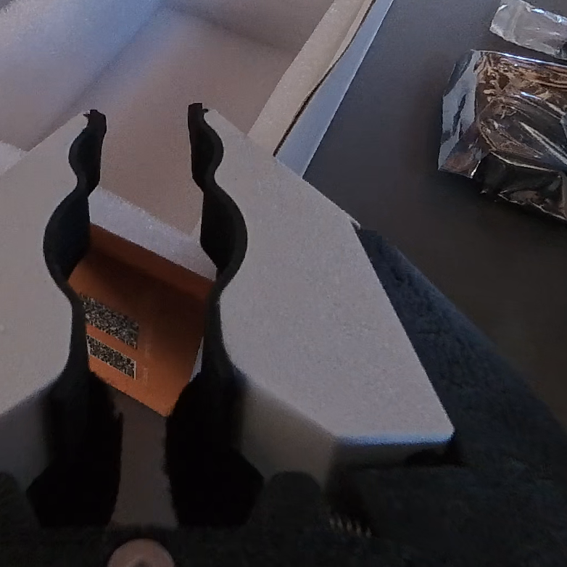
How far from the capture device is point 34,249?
0.09 metres

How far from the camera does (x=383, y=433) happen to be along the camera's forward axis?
7.4 cm

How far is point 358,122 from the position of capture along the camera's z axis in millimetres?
273

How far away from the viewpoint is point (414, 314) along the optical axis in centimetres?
8.8

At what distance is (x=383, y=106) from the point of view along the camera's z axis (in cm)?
28.1

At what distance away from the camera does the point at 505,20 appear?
33.0 centimetres

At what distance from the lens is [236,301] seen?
0.08 metres

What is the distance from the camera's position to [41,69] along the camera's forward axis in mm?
189
